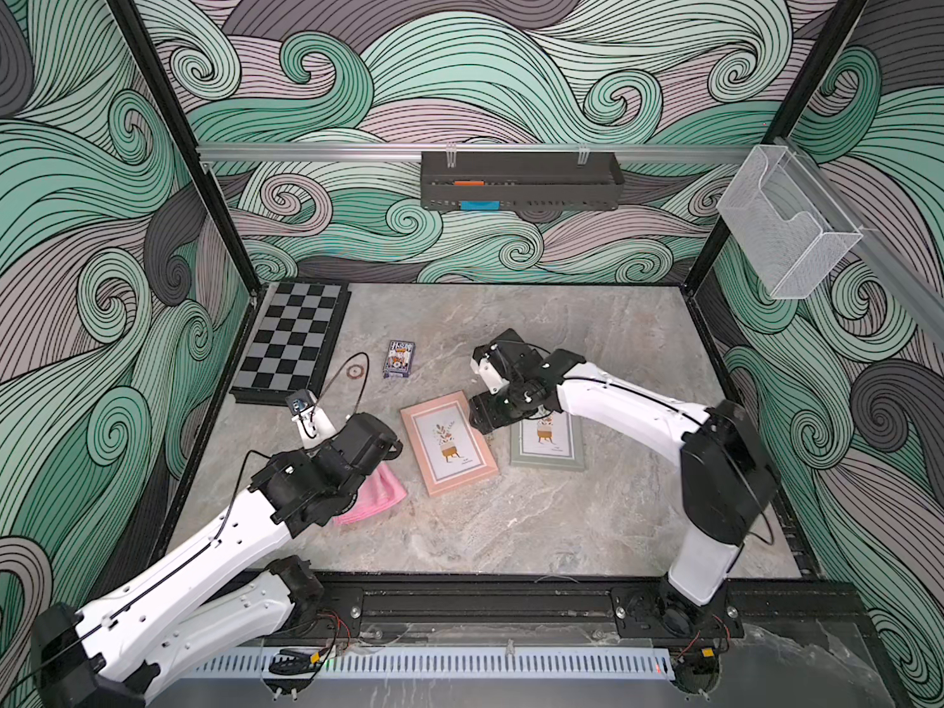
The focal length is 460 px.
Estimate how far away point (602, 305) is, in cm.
120.4
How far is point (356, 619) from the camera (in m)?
0.742
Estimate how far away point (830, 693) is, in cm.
69.9
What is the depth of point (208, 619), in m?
0.538
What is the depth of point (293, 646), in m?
0.739
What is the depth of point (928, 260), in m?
0.659
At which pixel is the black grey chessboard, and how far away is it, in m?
(296, 322), 1.110 m
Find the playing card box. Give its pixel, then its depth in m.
(398, 364), 1.051 m
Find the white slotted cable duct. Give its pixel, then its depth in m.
(235, 665), 0.707 m
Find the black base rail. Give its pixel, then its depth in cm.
(344, 608), 74.6 cm
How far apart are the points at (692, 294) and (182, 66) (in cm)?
129.9
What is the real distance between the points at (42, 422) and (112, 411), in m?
0.126
